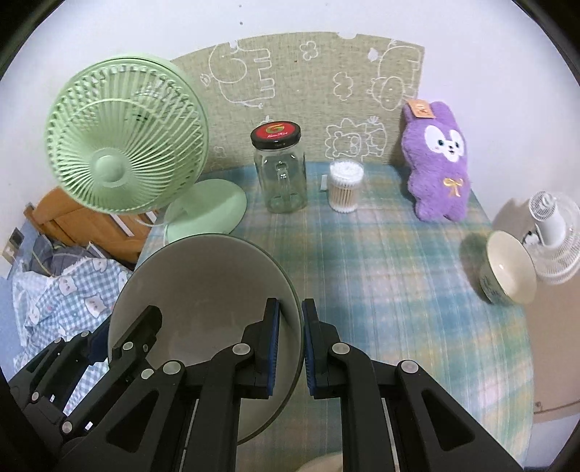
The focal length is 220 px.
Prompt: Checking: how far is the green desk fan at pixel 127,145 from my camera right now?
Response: approx. 15.2 cm

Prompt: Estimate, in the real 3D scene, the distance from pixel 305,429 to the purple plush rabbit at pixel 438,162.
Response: approx. 41.6 cm

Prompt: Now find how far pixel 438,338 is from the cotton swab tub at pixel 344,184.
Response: approx. 25.7 cm

